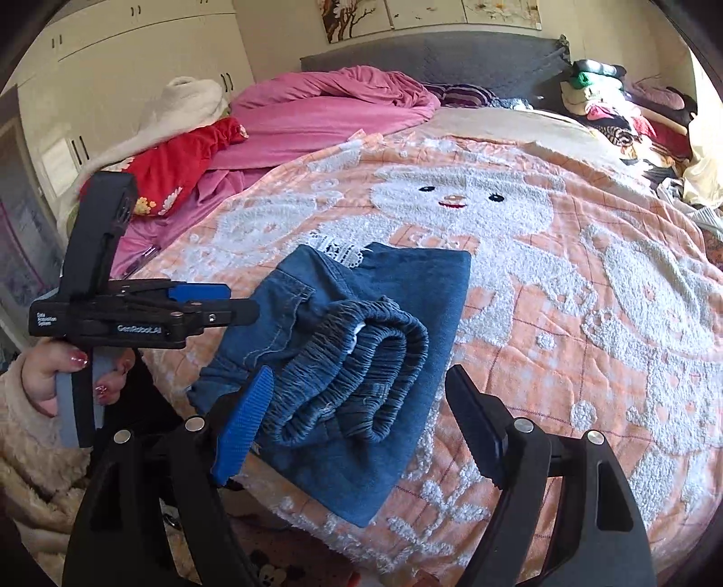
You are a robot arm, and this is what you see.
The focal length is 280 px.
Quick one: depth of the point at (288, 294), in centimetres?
about 22 centimetres

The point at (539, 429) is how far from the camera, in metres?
about 0.06 metres

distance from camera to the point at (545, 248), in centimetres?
about 27 centimetres

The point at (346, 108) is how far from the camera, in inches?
about 30 inches

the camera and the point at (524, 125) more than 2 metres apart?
no

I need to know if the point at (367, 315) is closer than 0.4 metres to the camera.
yes

